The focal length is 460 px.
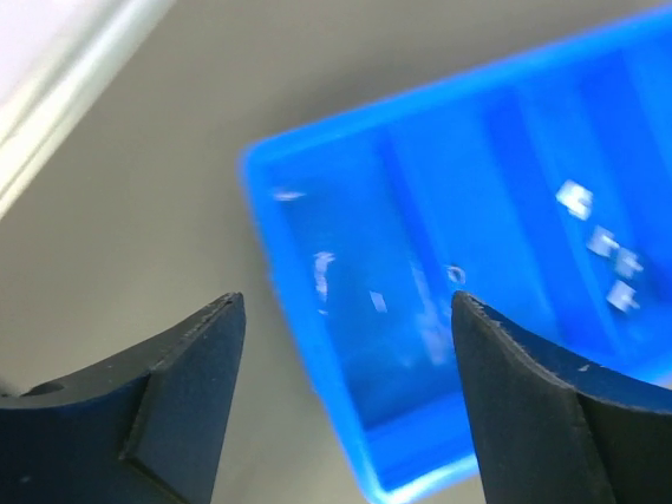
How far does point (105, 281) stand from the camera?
30.5cm

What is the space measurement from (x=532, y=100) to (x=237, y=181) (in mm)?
222

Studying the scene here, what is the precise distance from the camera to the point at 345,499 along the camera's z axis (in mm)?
316

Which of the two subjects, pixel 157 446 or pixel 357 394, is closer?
pixel 157 446

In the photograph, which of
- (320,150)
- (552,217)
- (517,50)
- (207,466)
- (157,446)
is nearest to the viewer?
(157,446)

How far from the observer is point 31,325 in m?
0.299

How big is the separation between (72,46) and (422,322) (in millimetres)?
319

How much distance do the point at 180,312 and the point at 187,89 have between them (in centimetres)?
15.2

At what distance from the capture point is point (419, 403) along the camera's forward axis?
0.318m

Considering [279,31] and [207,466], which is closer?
[207,466]

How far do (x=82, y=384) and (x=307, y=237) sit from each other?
0.240 meters

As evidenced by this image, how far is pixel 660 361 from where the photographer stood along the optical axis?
0.847 ft

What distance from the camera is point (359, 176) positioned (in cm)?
32.0

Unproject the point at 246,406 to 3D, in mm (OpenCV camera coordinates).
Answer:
(-60, 104, 311)

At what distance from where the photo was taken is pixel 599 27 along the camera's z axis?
1.148ft

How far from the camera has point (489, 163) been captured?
330 mm

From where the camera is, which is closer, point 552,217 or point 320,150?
point 320,150

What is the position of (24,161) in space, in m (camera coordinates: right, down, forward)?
(-0.208, -0.061, 0.307)

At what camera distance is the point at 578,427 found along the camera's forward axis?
0.215ft

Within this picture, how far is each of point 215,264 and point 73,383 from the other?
0.777 feet

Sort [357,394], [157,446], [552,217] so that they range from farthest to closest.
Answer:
1. [357,394]
2. [552,217]
3. [157,446]

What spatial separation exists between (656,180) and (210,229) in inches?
11.89

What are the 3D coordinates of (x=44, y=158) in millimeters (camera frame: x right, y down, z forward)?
(-192, -62, 303)
